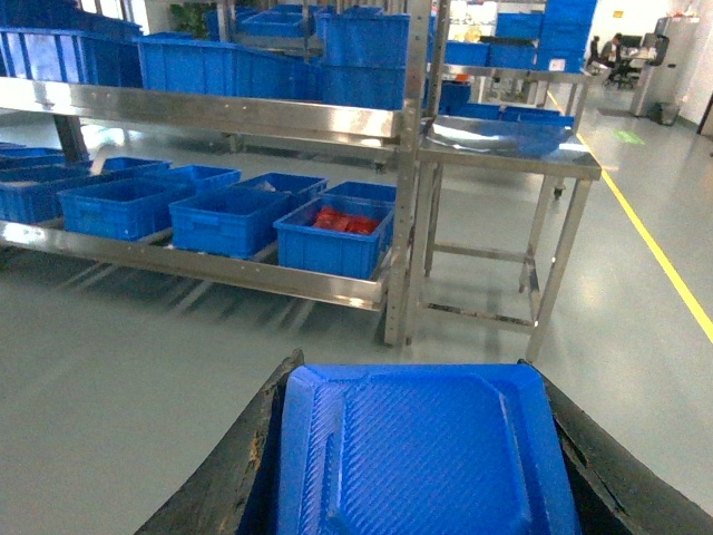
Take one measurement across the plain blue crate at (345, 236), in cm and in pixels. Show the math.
Real size ≈ 39.5 cm
Opposite edges: (275, 225), (387, 243)
Apparent size = sqrt((387 - 275)^2 + (243 - 225)^2) = 113 px
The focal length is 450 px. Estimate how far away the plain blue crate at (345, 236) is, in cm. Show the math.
Depth = focal length * real size / apparent size = 450 * 39.5 / 113 = 157.3 cm
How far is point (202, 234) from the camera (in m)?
1.653
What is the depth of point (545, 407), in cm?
7.3
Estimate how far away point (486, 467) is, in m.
0.066
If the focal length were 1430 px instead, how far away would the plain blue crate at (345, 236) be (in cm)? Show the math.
Depth = focal length * real size / apparent size = 1430 * 39.5 / 113 = 499.9 cm
